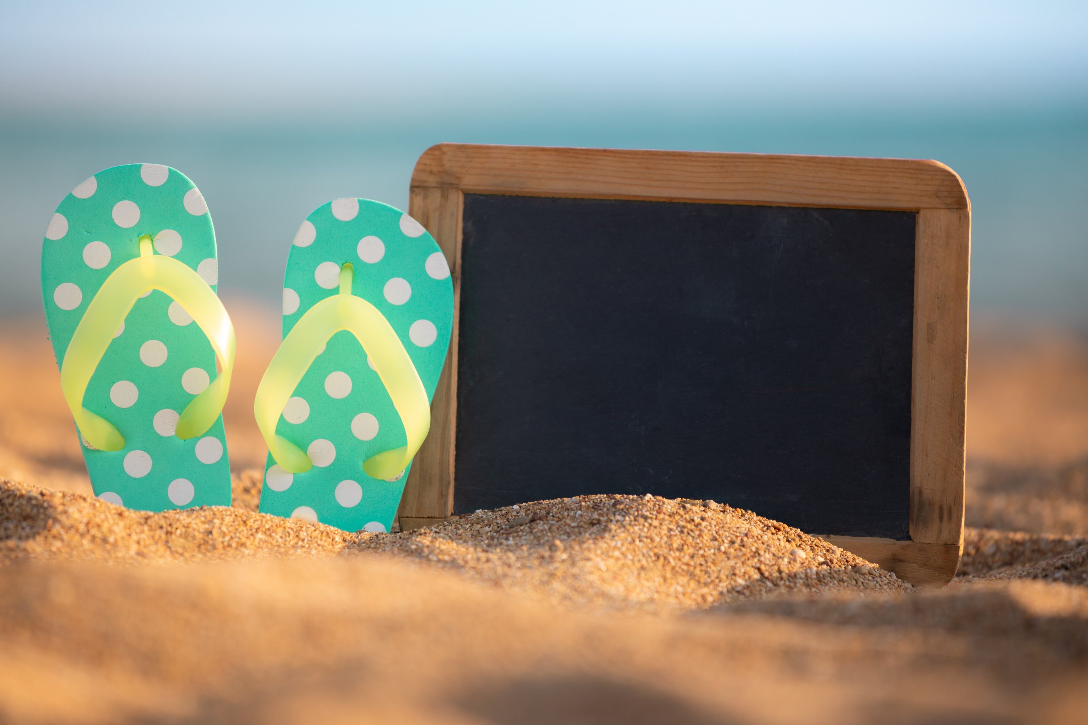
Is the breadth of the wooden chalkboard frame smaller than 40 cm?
yep
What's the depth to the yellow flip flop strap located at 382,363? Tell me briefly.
The yellow flip flop strap located at 382,363 sits about 47.6 cm away.
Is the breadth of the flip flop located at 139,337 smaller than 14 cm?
yep
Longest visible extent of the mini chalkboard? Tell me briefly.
It's about 25.0 cm long.
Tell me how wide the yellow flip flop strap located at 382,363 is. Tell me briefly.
8.0 cm wide.
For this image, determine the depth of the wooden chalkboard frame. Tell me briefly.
52.3 cm.
